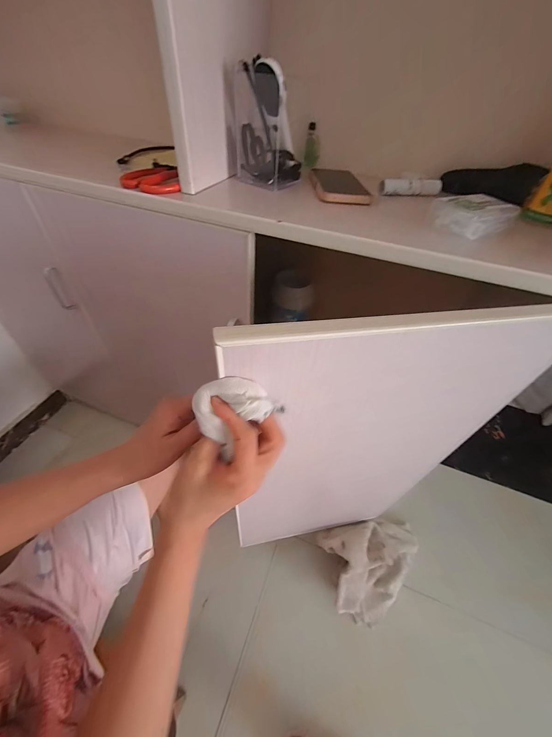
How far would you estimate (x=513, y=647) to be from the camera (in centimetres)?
70.1

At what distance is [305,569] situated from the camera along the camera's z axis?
76.8 cm

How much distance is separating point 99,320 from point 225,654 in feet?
2.974

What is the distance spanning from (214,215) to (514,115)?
0.757 m

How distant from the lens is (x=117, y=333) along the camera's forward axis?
33.59 inches

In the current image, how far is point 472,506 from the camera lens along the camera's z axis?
95.9 cm

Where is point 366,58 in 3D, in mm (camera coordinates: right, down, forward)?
(148, -505, 410)

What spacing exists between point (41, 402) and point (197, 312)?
654mm

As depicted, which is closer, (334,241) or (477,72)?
(334,241)

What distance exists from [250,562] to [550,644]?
787 millimetres

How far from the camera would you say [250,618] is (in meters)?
0.714

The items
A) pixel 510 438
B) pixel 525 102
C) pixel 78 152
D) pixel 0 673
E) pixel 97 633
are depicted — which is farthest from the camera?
pixel 510 438

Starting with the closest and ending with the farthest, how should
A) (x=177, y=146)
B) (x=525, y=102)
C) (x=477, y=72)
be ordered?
1. (x=177, y=146)
2. (x=477, y=72)
3. (x=525, y=102)

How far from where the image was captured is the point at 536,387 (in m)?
1.106

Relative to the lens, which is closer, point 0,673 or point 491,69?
point 0,673

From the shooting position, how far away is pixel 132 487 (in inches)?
19.44

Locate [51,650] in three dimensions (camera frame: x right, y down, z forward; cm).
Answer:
(-24.6, 30.6, 32.5)

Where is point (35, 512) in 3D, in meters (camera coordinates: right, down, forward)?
(-0.225, 0.132, 0.269)

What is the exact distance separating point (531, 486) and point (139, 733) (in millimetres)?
1363

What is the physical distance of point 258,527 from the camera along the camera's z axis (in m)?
0.740

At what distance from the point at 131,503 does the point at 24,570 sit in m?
0.145

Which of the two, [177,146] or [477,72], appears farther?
[477,72]

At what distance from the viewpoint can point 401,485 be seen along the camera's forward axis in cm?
62.9
